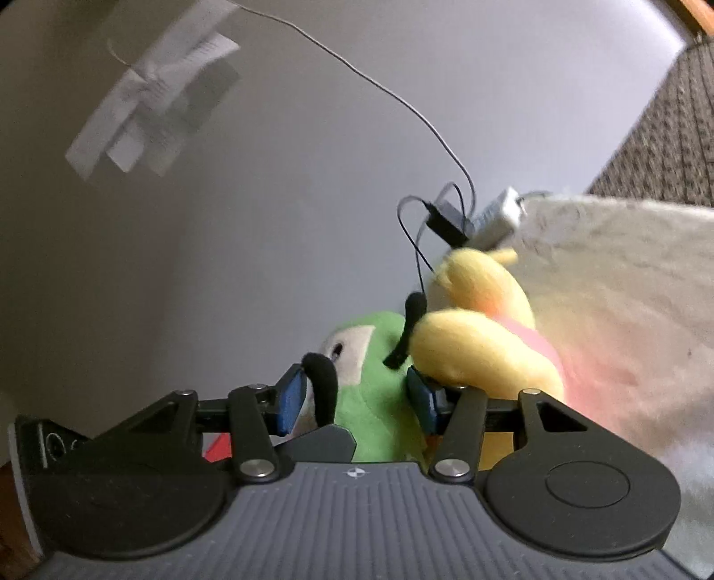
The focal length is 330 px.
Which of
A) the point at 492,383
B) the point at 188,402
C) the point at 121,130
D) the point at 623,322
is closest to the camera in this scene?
the point at 188,402

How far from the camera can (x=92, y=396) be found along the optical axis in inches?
41.97

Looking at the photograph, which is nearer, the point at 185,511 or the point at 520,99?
the point at 185,511

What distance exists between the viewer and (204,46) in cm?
40.1

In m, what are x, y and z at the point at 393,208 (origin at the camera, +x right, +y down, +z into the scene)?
(0.070, -0.171, 0.649)

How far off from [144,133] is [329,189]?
38.6 centimetres

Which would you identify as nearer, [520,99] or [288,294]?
[520,99]

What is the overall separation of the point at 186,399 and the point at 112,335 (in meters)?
1.17

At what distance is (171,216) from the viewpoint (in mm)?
744

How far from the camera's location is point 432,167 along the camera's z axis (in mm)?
611

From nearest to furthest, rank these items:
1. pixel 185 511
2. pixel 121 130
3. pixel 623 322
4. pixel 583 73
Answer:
pixel 185 511 < pixel 623 322 < pixel 121 130 < pixel 583 73

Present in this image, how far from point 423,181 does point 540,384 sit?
0.58 metres

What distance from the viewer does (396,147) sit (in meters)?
0.61

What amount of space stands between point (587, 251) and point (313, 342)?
63.6 cm

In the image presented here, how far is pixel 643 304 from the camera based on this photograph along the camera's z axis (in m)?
0.13

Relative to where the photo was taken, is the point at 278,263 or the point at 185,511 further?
the point at 278,263

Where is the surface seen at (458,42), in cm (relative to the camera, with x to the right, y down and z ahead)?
(20.7, -52.0, 51.7)

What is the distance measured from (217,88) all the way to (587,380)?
0.72 m

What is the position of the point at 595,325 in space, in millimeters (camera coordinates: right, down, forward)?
(137, 18, 156)

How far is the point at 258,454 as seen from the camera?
0.06 m

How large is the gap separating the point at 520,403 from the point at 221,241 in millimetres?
770

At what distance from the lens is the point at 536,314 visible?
0.759 ft

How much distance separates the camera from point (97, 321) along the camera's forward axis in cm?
91.9
